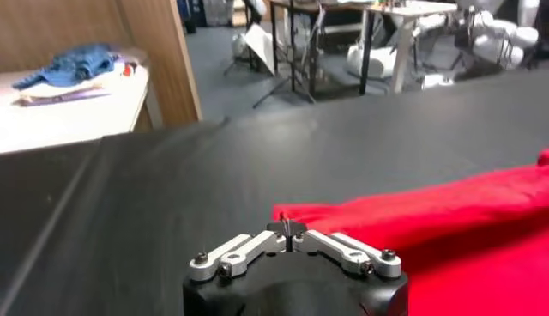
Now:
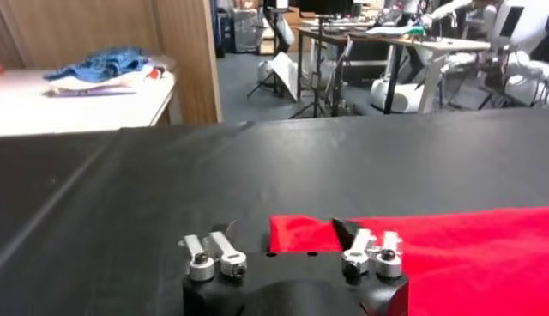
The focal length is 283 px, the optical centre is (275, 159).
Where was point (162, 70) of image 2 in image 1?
[134, 66]
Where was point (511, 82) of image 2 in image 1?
[478, 42]
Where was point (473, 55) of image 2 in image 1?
[443, 15]
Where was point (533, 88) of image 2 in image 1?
[499, 46]
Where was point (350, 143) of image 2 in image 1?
[322, 131]
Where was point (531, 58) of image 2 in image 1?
[495, 18]
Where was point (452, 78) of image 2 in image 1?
[426, 38]
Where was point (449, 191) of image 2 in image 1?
[408, 170]
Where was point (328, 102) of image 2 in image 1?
[305, 74]
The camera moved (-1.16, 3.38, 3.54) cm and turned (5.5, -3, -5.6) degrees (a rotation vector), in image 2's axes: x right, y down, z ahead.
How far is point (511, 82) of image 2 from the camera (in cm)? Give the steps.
In image 1: (478, 42)
Lens distortion: small
With the camera's turn undone = (478, 42) rotated by (-5.5, 3, 5.6) degrees = (504, 90)
Shift in y = 90 - 82 = 8 px, too small to triangulate
Estimated depth ≈ 165.2 cm
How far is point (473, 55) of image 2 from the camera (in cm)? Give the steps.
In image 1: (443, 15)
Lens distortion: small
With the camera's turn undone = (443, 15) rotated by (-5.5, 3, 5.6) degrees = (468, 61)
Shift in y = 61 - 55 = 6 px, too small to triangulate
Estimated depth ≈ 167.9 cm
